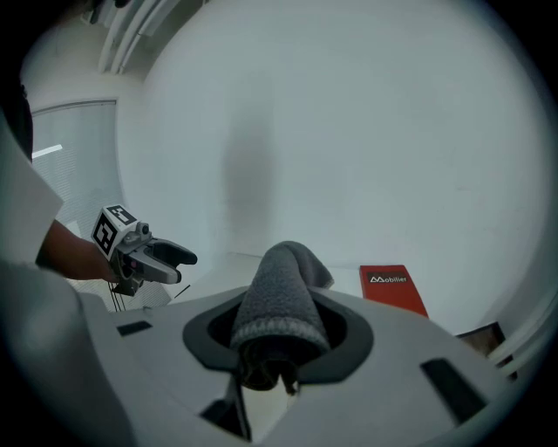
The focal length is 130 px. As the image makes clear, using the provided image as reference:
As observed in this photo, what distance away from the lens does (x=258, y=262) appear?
1.973 feet

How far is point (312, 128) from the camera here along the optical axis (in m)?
0.36

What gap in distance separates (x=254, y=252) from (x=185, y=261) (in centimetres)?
41.8

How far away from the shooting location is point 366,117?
278 millimetres

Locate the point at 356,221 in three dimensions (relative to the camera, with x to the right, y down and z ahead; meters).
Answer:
(0.253, 0.000, 0.401)

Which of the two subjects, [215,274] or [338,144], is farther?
[215,274]

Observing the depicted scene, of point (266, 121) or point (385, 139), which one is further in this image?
point (266, 121)

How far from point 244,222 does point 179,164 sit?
0.57 meters

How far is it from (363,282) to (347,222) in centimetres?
20.6

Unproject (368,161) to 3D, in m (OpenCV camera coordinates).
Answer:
(0.260, -0.175, 0.325)

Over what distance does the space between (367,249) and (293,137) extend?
461 millimetres

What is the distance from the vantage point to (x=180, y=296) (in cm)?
42.2

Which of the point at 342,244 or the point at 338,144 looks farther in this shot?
the point at 342,244

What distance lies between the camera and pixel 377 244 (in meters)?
0.39

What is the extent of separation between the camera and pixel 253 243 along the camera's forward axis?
0.62m

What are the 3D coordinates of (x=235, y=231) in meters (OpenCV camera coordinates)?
(-0.220, 0.052, 0.637)

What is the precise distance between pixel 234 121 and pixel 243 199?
1.077 feet

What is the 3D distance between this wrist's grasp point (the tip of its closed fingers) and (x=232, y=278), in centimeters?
48.8

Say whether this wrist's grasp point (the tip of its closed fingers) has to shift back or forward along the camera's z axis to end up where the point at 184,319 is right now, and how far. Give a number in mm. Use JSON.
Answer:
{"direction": "back", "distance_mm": 63}

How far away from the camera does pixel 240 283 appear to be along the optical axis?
48.3 cm

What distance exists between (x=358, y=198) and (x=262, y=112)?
0.45 metres

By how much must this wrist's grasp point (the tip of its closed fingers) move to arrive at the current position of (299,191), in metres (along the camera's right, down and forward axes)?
(0.075, -0.157, 0.344)

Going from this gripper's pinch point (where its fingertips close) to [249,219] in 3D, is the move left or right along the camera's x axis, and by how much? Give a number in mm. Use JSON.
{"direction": "left", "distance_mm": 128}

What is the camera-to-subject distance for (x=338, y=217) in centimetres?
42.4

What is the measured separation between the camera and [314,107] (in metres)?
0.33

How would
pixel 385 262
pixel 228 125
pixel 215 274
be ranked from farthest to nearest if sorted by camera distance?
pixel 215 274 → pixel 228 125 → pixel 385 262

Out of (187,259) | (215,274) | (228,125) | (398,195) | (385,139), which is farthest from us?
(215,274)
